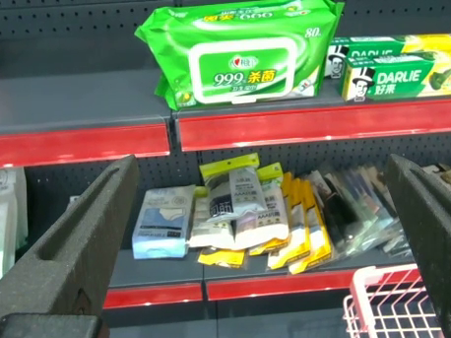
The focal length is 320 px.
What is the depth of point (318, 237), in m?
0.658
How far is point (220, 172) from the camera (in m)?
0.781
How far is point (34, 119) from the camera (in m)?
0.390
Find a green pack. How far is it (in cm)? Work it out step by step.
Position in the image: (239, 50)
Edge pixels: (155, 59), (327, 47)
Size in pixels = √((327 − 155)² + (59 − 47)²) = 172 px
Real size ≈ 18.2 cm
Distance = focal length × real size ÷ size in pixels = 320 × 18.2 ÷ 172 = 33.9 cm
